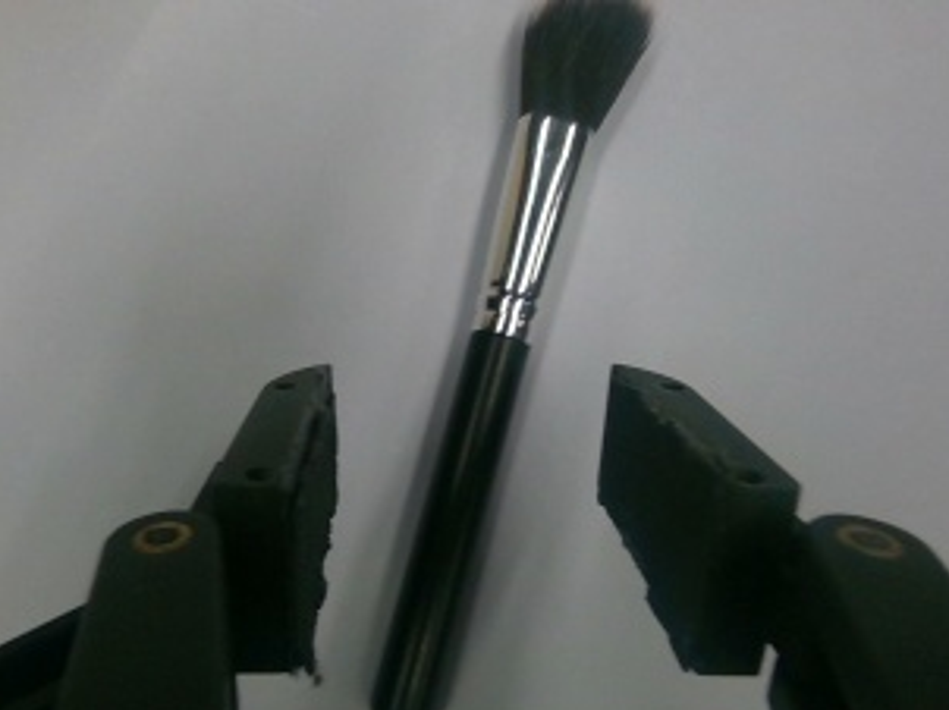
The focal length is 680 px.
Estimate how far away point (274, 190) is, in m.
0.147
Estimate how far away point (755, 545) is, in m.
0.070
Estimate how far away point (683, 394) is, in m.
0.092
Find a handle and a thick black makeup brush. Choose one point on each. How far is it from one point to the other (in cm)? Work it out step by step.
Handle: at (422, 629), depth ≈ 12.4 cm
Thick black makeup brush: at (586, 39), depth ≈ 13.4 cm
Difference in the image plane ≈ 11.8 cm
Depth difference = 13.4 - 12.4 = 1.0 cm
Total distance = √(difference in the image plane² + depth difference²) = √(11.8² + 1.0²) = 11.8 cm
